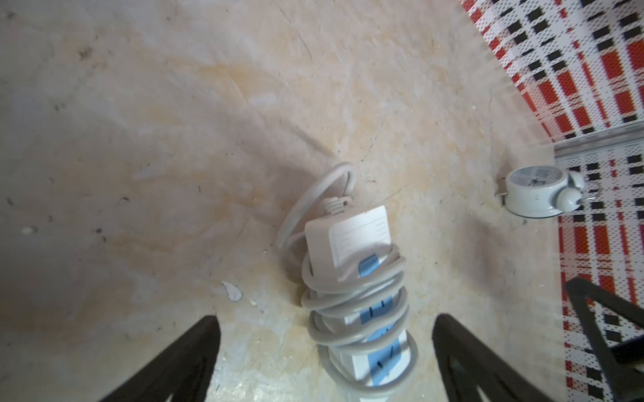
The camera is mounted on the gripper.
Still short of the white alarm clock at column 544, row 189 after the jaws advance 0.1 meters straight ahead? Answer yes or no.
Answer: Yes
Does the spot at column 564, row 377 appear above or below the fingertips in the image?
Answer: Below
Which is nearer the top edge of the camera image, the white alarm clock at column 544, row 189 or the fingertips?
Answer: The white alarm clock at column 544, row 189
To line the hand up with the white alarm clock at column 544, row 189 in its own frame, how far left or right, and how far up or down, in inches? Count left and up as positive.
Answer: [-13.0, -2.1]
